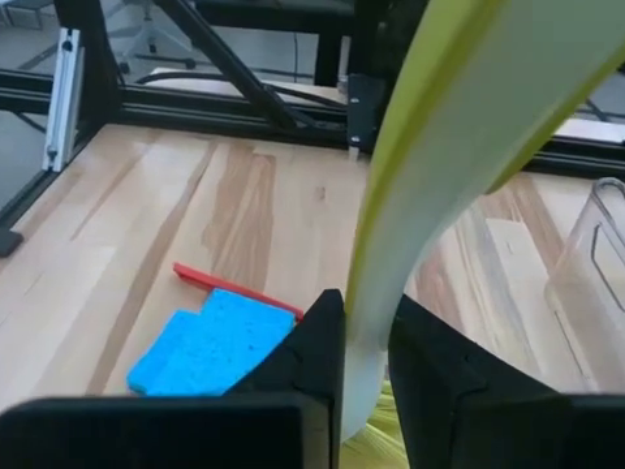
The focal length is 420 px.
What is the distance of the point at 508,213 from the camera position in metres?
0.480

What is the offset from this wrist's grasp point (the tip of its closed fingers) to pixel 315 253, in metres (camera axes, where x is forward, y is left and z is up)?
(0.301, 0.010, 0.000)

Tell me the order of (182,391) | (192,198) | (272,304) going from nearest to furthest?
1. (182,391)
2. (272,304)
3. (192,198)

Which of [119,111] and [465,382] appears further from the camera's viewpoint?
[119,111]

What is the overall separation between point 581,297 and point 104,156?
1.778 ft

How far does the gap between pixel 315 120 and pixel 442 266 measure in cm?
26.2

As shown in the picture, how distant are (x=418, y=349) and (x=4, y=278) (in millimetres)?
411

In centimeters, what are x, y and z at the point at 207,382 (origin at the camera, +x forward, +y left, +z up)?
(26.4, 6.5, -9.2)

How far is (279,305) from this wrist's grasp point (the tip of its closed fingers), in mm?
245

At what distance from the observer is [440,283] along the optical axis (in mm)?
388

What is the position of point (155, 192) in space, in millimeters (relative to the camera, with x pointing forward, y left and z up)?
(472, 174, 47)

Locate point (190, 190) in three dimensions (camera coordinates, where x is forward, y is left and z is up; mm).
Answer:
(477, 136, 49)

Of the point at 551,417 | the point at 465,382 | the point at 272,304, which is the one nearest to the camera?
the point at 551,417

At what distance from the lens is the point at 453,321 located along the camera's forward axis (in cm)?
35.4

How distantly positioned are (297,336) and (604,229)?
0.308m

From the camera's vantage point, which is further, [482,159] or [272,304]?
[272,304]

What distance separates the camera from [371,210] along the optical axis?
0.254 feet

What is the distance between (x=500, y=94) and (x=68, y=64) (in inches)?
20.24

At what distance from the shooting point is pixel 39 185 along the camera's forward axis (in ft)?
1.504

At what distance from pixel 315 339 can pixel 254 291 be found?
0.282 m

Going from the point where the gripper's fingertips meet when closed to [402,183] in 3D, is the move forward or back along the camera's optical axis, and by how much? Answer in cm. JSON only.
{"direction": "back", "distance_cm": 3.8}

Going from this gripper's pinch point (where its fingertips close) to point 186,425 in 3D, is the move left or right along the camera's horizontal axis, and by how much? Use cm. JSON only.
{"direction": "left", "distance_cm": 2.4}

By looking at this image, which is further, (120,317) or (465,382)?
(120,317)

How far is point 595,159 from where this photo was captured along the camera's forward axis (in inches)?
22.12

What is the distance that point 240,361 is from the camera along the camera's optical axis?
0.277m

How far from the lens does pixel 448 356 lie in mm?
69

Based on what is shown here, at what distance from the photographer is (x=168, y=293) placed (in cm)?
36.4
